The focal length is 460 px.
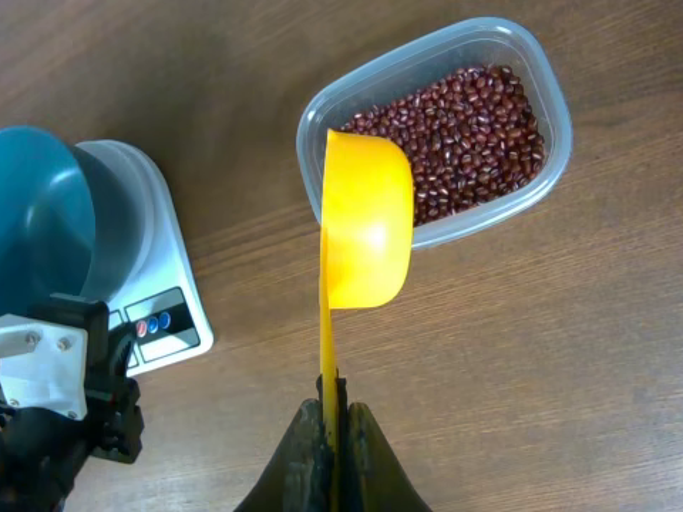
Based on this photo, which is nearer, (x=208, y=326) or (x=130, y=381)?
(x=130, y=381)

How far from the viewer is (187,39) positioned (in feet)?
1.422

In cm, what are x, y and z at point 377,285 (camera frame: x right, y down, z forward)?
(1.0, 0.8, 13.2)

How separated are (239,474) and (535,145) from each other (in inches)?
14.13

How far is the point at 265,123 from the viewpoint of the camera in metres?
0.403

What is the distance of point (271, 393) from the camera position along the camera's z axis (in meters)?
0.399

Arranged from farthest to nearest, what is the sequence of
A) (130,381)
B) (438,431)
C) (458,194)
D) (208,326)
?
(208,326), (438,431), (130,381), (458,194)

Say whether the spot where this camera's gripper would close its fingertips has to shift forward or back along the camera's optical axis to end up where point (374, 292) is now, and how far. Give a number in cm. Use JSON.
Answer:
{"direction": "forward", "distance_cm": 3.8}

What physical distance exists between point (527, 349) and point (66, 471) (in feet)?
1.041

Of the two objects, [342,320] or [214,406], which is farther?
[214,406]

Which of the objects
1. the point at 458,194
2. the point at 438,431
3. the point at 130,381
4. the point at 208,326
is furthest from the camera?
the point at 208,326

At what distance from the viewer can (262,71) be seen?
1.329ft

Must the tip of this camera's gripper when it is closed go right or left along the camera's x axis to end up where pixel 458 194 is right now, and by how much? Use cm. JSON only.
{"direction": "right", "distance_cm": 7.7}

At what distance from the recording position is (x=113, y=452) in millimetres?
333

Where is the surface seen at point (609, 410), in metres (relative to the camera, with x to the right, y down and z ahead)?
(0.182, 0.105, 0.311)

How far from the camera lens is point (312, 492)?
0.199 ft

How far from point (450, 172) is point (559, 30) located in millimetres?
135

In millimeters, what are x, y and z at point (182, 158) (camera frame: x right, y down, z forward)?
(-149, -92, 433)

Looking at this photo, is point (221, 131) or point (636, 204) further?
point (221, 131)

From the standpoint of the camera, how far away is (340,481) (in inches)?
3.00

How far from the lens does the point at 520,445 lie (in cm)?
33.0

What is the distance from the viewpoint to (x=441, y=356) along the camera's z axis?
35.0 centimetres

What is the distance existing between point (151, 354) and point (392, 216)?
0.366 meters

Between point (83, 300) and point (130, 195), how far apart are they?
128 mm

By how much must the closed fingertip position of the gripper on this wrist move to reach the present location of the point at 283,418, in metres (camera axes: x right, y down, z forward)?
(-0.049, 0.105, 0.300)

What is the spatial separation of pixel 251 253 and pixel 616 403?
0.300m

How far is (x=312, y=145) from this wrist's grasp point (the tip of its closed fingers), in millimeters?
246
